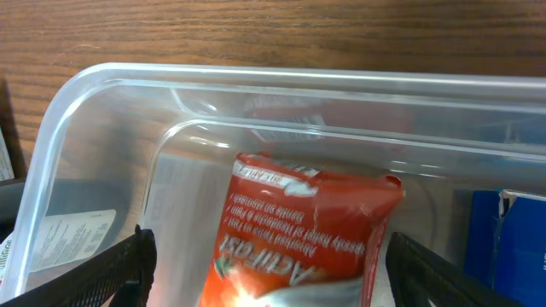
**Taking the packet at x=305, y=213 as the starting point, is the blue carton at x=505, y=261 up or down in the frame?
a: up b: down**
b

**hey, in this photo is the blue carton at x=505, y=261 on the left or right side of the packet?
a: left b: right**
b

